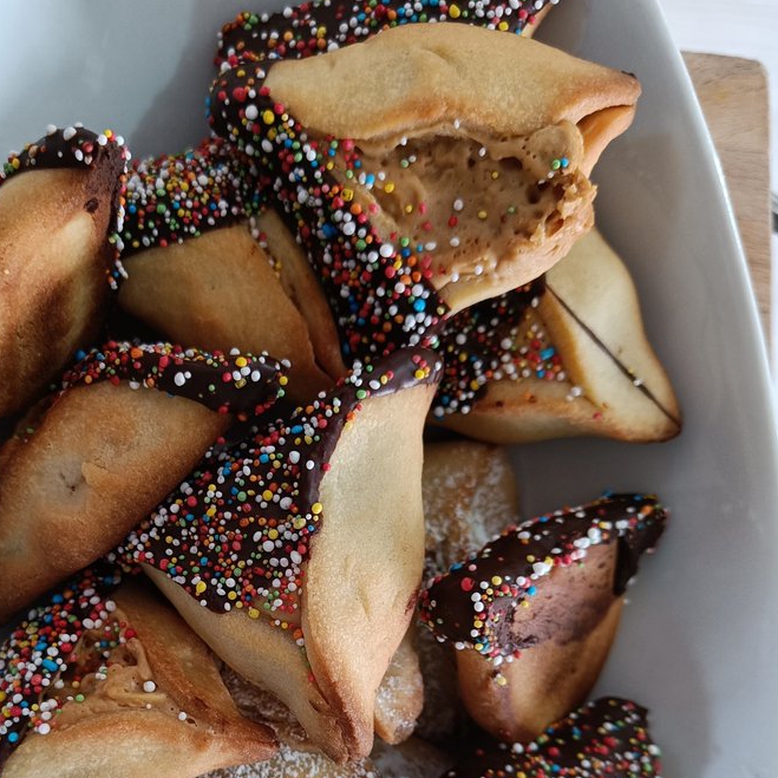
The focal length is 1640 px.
What's the depth of the triangular cookie located at x=427, y=164 in this frame? Answer in a sentence. Answer: The distance from the camera to the triangular cookie located at x=427, y=164 comes out to 281 mm.
What is the distance between the camera and the chocolate-dipped cookie located at x=306, y=548? Answer in a sentence. Answer: The distance between the lens and the chocolate-dipped cookie located at x=306, y=548 is 272 mm.
Distance of the surface at x=671, y=231 from the lens? Answer in a sentence. Answer: The surface at x=671, y=231 lies at roughly 302 mm from the camera.
Please tell me the depth of the surface at x=263, y=639 as seen from the camera. Answer in a sentence. Answer: The picture puts the surface at x=263, y=639 at a depth of 281 mm.
what's the real distance the surface at x=41, y=249 to the triangular cookie located at x=427, y=164
Answer in a sentence. Answer: The distance of the surface at x=41, y=249 from the triangular cookie located at x=427, y=164 is about 68 mm.
What is the Euclidean distance between the surface at x=266, y=471 and the chocolate-dipped cookie located at x=306, y=548? Answer in a sentence. Answer: Measured point to point, the surface at x=266, y=471 and the chocolate-dipped cookie located at x=306, y=548 are 15 mm apart.
I want to know how far the surface at x=41, y=249 is from the camera. Answer in a sentence. Answer: In this image, the depth of the surface at x=41, y=249 is roughly 269 mm.
